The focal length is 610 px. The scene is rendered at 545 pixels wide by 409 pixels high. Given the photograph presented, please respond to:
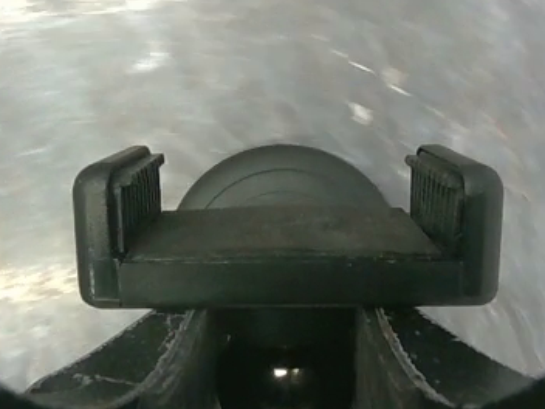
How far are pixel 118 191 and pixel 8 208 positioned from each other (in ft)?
0.66

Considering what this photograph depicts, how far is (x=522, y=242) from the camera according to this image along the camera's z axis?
31.3 cm

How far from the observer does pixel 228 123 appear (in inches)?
11.66

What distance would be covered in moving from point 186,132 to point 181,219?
0.536 feet

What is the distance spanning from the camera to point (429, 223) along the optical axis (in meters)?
0.13

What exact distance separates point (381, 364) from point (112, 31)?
247 mm

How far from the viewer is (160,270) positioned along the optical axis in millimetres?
112

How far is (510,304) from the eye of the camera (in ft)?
1.03

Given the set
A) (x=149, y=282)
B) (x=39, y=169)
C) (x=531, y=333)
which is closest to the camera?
(x=149, y=282)

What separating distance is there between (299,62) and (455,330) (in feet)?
0.52

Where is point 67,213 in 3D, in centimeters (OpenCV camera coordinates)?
(-9.8, 0.4, 29.3)

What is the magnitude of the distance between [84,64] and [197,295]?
209 mm

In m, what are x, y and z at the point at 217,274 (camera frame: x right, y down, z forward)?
(-0.010, 0.013, 0.112)

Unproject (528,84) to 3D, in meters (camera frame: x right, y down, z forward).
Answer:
(0.133, -0.062, 0.307)

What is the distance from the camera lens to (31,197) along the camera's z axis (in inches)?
11.46

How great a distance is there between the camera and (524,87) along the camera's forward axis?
0.31 meters

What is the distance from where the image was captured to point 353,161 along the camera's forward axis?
0.994 feet

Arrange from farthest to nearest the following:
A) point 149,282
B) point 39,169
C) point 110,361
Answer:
point 39,169 > point 149,282 > point 110,361

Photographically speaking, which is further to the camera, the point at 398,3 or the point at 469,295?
the point at 398,3

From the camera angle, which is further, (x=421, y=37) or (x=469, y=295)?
(x=421, y=37)

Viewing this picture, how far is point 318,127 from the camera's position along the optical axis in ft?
0.98

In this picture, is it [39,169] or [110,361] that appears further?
[39,169]

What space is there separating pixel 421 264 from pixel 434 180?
0.02 meters
